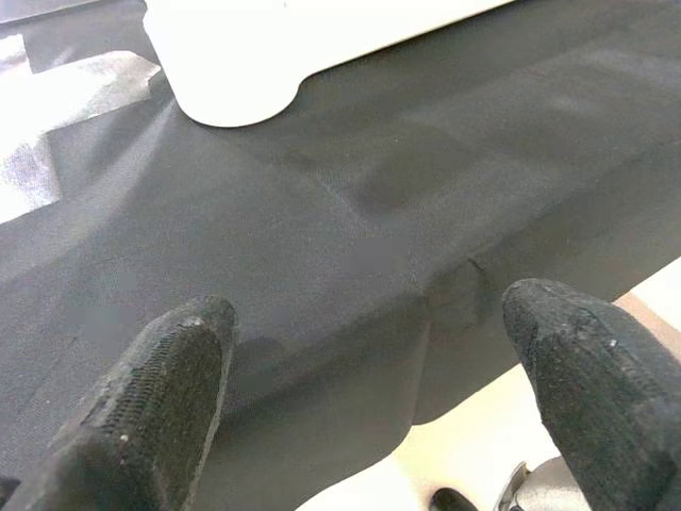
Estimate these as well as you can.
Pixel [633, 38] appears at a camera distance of 9.5 in.
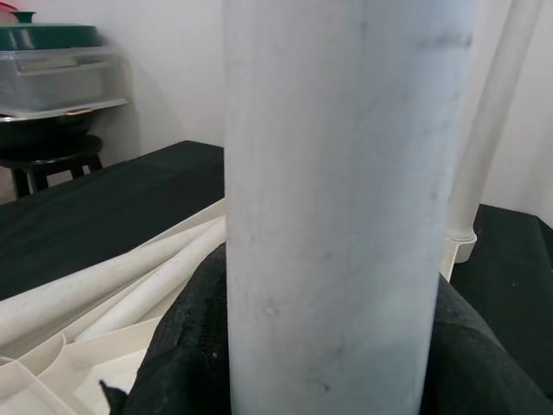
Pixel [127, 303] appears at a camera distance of 14.6 in.
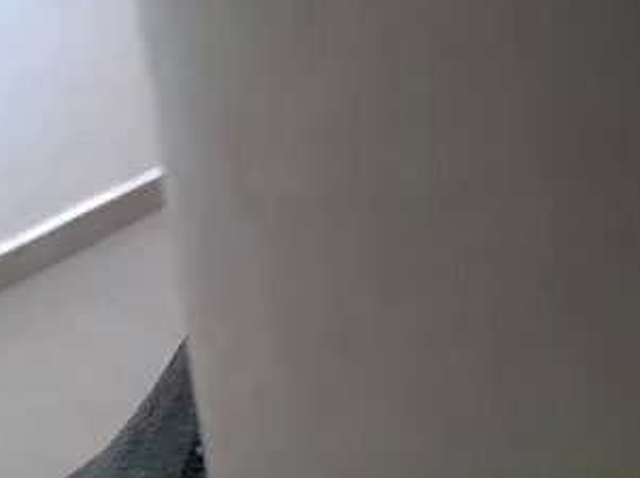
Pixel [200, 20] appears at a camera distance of 1.9 in.
